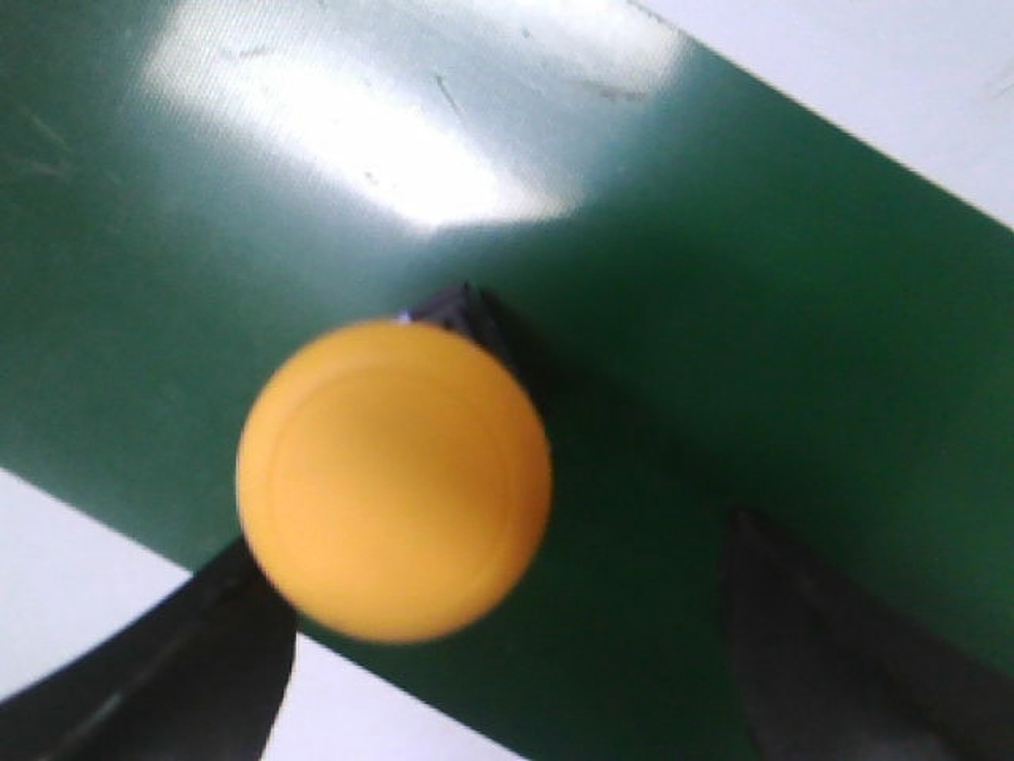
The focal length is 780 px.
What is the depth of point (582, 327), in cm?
16.5
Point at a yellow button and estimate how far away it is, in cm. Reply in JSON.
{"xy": [396, 482], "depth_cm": 8.0}
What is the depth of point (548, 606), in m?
0.17
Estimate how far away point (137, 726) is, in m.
0.07
